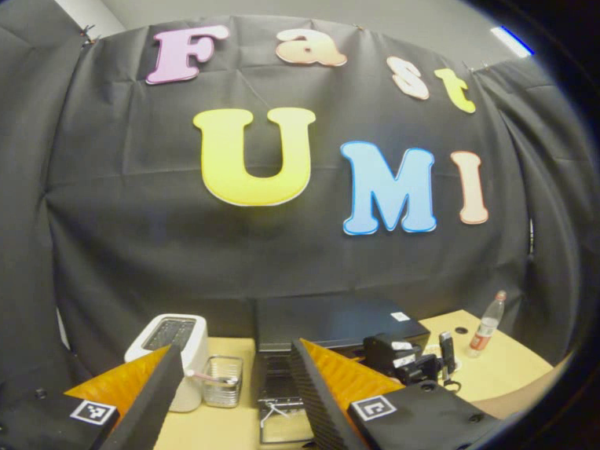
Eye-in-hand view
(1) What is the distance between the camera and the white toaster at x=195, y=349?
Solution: 37.8 cm.
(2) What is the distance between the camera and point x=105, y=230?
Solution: 56.6 cm.
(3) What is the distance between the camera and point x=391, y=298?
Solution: 78.9 cm.
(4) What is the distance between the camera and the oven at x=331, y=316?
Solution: 51.0 cm.
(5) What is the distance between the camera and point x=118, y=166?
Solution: 56.9 cm.
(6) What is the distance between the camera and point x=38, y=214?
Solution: 42.6 cm.
